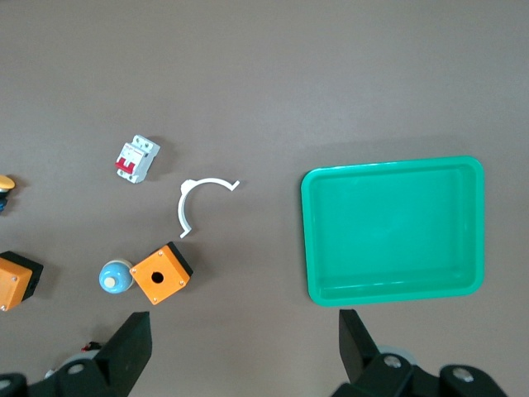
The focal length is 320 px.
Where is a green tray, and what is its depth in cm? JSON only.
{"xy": [395, 229], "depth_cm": 61.5}
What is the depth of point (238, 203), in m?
0.61
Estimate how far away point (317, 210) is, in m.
0.61
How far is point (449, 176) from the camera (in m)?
0.60
